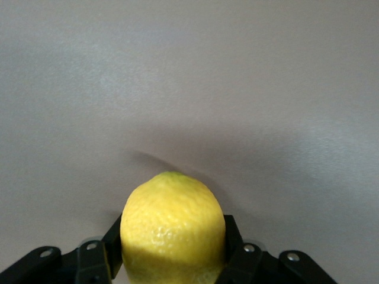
The surface at (283, 86): how much farther than the lemon at (172, 222) in centimetres? -> Around 4.6 cm.
Tell me how far it is between the lemon at (172, 222) and the surface at (362, 124). Answer in centimetres. -> Around 15.4 cm.
Check whether the distance from the camera to the surface at (112, 37) exceeds 30 cm. Yes or no? -> No.
As seen in the photo, which lies farther from the camera: the surface at (228, 253) or the surface at (362, 124)? -> The surface at (362, 124).
distance camera the surface at (291, 76)
Answer in centimetres. -> Around 16.1 cm.
How far is the surface at (148, 185) from me, looking through this camera in centimetres? -> Around 13.6 cm.
Please report the distance between the lens and the surface at (220, 253). Answer in centimetres. -> Around 12.6 cm.
